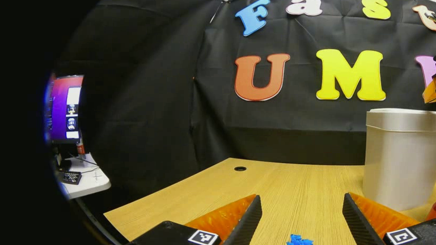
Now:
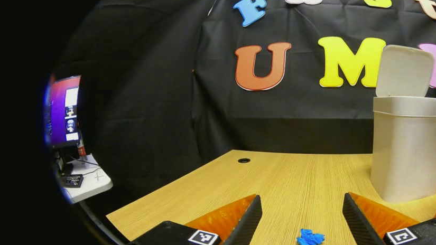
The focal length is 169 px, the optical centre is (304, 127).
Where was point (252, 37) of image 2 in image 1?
[252, 47]
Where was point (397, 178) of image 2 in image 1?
[386, 189]
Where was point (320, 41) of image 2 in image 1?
[318, 53]
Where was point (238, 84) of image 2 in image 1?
[237, 94]
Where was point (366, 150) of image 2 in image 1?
[359, 162]
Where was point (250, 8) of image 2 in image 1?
[252, 17]
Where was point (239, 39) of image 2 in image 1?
[239, 49]
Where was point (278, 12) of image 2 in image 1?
[278, 23]
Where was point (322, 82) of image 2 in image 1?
[319, 94]
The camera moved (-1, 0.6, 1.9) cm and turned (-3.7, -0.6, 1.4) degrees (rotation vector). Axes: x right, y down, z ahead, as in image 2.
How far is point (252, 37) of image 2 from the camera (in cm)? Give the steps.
Match in image 1: (252, 47)
Lens distortion: too large to triangulate
Depth ≈ 78.1 cm
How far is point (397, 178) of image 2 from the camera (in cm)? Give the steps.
Match in image 1: (386, 189)
Lens distortion: too large to triangulate
Depth ≈ 32.7 cm
